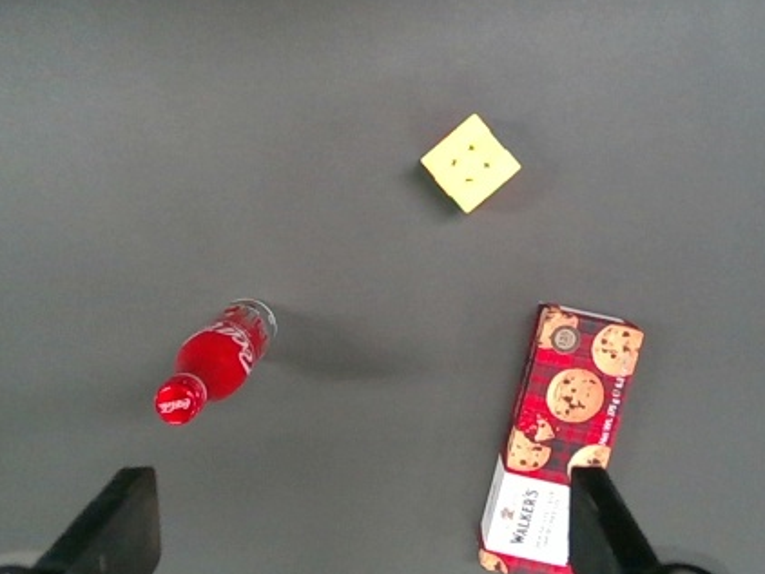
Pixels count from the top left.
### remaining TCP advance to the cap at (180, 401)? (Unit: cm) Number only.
27.7

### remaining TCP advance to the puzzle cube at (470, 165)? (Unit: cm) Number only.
40.3

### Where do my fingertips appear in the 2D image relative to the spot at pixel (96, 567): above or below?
Above.

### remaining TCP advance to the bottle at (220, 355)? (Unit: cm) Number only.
33.4

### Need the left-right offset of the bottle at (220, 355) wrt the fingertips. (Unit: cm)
left 12.0

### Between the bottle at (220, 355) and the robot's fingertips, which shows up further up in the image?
The bottle at (220, 355).

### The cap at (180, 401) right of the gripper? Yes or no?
No.

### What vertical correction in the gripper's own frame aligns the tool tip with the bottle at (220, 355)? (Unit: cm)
down 7.3

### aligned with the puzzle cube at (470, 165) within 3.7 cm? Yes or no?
No.

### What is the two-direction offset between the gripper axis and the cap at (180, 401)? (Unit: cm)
left 13.1 / down 8.5

